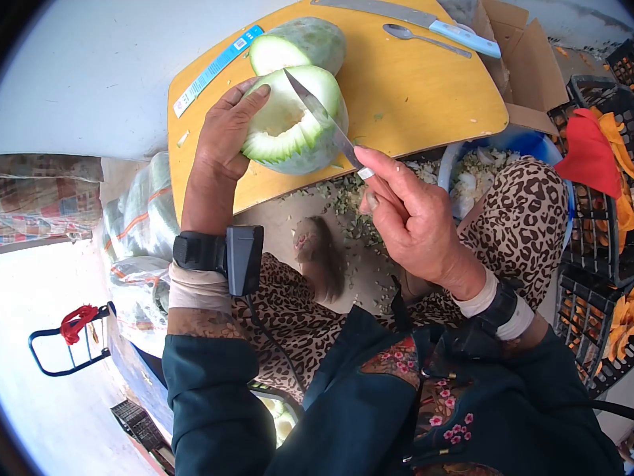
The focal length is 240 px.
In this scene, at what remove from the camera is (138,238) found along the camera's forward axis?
604 millimetres

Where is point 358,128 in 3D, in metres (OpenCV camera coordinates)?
(0.054, -0.151, 0.308)

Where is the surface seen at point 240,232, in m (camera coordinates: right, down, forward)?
(-0.072, -0.005, 0.222)

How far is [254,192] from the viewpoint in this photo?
0.366 metres

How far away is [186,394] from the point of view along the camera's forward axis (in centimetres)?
16.7

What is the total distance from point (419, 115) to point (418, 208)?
7.52 inches

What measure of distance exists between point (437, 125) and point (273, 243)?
54.9 centimetres

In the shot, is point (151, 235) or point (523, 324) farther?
point (151, 235)

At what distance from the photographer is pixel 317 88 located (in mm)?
213

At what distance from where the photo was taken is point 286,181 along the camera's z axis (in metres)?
0.350

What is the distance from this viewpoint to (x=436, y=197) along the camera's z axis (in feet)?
0.551

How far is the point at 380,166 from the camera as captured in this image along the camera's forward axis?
0.180 meters

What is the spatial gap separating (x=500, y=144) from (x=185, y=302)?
69.8cm

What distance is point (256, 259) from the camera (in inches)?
9.25

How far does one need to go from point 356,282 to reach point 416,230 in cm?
46.8

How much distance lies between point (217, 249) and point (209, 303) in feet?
0.181

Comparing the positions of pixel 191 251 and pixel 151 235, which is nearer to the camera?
pixel 191 251

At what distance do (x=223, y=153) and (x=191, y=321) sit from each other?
6.49 inches

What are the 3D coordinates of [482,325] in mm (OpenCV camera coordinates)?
(172, 92, 199)

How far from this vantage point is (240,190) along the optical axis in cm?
37.0
